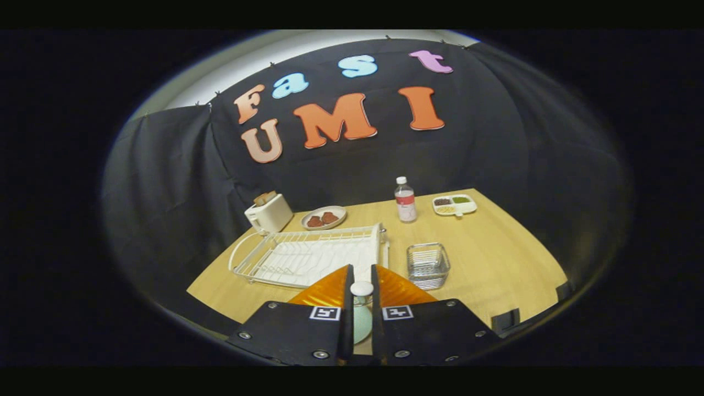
> How far is it from point x=481, y=101 over to point x=477, y=288, in centimetres? Digits only.
84.4
> Estimate the true distance between point x=367, y=169 and point x=494, y=132. (in centimetres) Digits only.
63.0
> Please tell me the depth of point x=367, y=169 as seen from the camera. (in centimetres) Digits only.
76.4
> depth of point x=481, y=101
(in centimetres) Digits only.
53.2
